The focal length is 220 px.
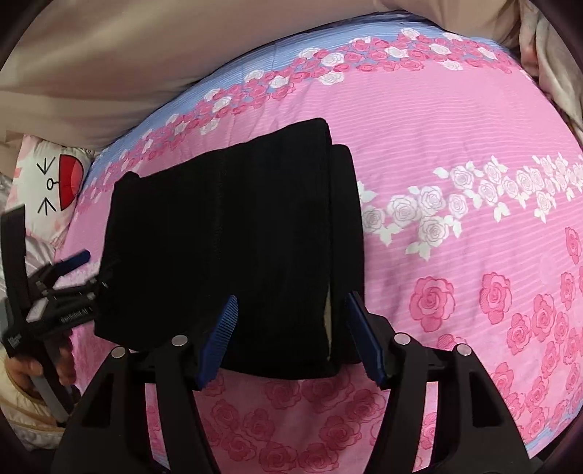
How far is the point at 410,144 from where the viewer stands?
0.173m

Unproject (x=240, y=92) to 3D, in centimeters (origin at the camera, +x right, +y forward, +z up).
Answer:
(-8.3, 30.5, 23.7)

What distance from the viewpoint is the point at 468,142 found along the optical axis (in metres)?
0.151

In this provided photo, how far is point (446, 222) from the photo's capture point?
0.464ft

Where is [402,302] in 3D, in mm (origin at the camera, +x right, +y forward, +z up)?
(76, 137, -44)

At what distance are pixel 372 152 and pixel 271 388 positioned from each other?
0.216 meters

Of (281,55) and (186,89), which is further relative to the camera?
(186,89)

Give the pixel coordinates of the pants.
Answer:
[243,243]

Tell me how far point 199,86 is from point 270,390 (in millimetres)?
526

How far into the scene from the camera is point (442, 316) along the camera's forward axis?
0.123 meters

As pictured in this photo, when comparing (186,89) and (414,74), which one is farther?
(186,89)

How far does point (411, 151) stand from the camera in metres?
0.171

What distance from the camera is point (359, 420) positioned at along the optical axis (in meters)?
0.115

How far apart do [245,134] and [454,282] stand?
0.874ft

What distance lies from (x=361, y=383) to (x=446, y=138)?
22.2 centimetres

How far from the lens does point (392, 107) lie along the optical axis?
0.636 feet

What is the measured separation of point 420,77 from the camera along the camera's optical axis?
0.196 meters

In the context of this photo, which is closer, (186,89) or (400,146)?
(400,146)
